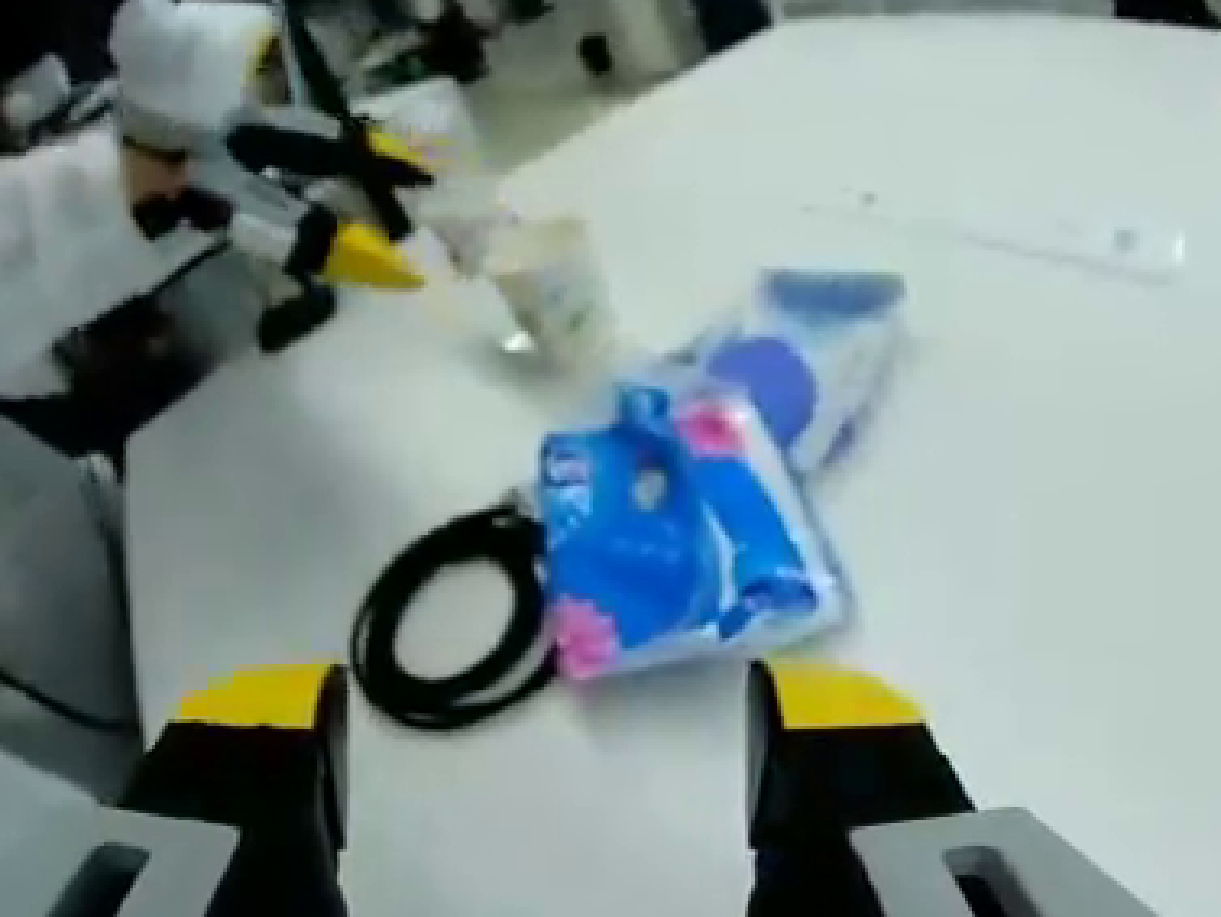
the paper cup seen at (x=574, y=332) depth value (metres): 0.41
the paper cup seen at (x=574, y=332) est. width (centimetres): 6
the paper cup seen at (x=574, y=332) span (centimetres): 10
